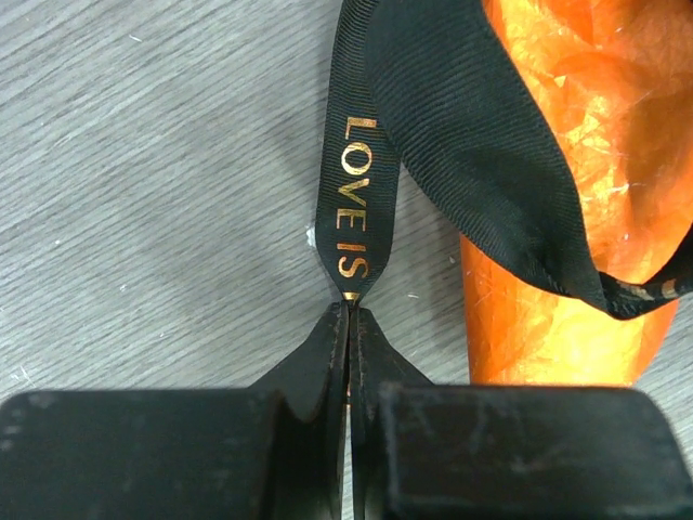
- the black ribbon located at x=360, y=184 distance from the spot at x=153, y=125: 2.5 in
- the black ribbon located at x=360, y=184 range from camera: 5.5 in
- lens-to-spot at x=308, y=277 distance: 5.9 in
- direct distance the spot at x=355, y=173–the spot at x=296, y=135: 0.9 in
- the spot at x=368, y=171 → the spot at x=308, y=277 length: 1.5 in
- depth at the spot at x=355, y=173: 5.4 in
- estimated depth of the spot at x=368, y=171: 5.4 in
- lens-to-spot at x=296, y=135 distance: 5.6 in
